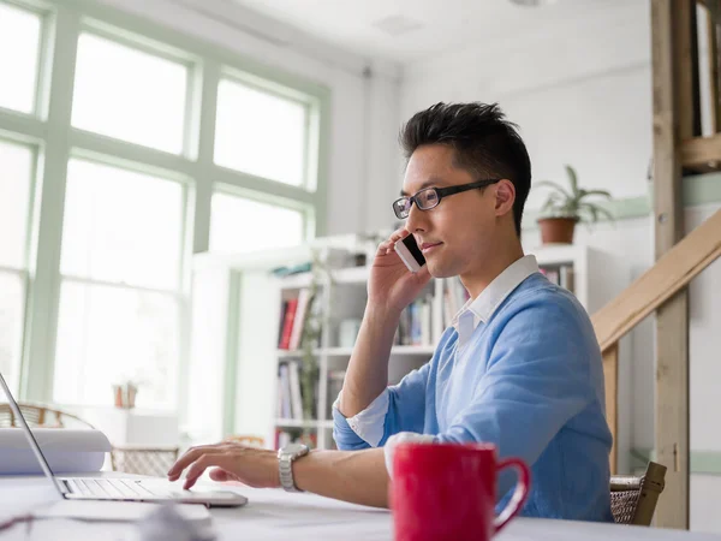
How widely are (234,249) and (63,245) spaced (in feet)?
4.76

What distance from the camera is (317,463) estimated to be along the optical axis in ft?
3.87

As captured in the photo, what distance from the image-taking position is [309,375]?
550 centimetres

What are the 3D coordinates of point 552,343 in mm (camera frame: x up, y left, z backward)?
(-103, -270, -1235)

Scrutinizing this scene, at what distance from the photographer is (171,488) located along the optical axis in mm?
1268

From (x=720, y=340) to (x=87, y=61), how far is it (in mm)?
4608

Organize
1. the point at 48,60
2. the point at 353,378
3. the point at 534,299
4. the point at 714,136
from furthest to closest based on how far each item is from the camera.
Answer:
the point at 48,60 > the point at 714,136 > the point at 353,378 > the point at 534,299

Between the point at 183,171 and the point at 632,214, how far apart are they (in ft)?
10.4

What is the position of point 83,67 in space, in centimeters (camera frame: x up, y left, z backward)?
(140, 192, -606)

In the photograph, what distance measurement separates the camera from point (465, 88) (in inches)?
287

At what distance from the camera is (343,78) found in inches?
300

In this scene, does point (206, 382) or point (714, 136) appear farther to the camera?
point (206, 382)

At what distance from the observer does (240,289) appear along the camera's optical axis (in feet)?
20.9

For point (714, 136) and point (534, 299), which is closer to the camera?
point (534, 299)

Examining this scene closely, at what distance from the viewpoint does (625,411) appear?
16.0 ft

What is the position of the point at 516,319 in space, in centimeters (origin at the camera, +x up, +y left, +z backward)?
(-7, -23, -132)

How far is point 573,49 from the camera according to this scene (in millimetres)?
6633

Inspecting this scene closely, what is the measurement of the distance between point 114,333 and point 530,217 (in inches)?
115

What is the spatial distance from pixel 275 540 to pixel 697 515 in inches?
115

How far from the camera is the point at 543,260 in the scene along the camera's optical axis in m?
4.64

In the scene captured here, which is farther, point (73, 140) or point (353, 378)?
point (73, 140)

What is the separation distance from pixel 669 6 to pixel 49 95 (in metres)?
3.96

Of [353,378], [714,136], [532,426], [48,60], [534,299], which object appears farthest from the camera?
[48,60]
